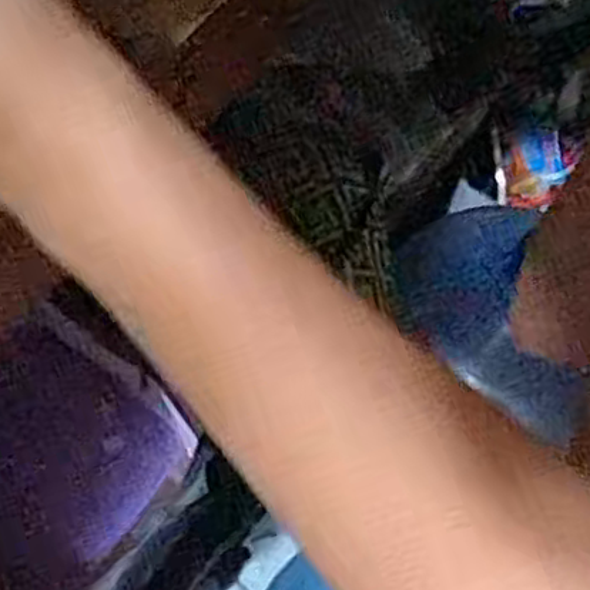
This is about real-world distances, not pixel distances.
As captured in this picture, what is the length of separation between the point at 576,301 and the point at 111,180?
0.389 meters

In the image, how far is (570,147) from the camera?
1195 millimetres

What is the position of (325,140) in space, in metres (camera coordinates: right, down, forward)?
(0.030, -0.155, 0.925)

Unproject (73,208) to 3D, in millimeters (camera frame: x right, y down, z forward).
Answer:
(-52, -20, 211)

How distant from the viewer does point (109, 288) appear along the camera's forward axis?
0.218 m

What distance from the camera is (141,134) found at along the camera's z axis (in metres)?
0.212

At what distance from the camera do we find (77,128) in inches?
8.14

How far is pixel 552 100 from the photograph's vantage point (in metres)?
1.176

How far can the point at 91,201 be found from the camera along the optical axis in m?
0.211

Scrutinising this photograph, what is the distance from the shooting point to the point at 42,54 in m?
0.201

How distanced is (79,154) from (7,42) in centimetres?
2.9

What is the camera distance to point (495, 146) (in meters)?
1.188

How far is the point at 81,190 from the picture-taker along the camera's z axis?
0.689ft

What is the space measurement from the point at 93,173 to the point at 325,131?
2.385 ft

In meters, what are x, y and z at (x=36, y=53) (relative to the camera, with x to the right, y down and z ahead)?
(-0.057, -0.054, 0.200)
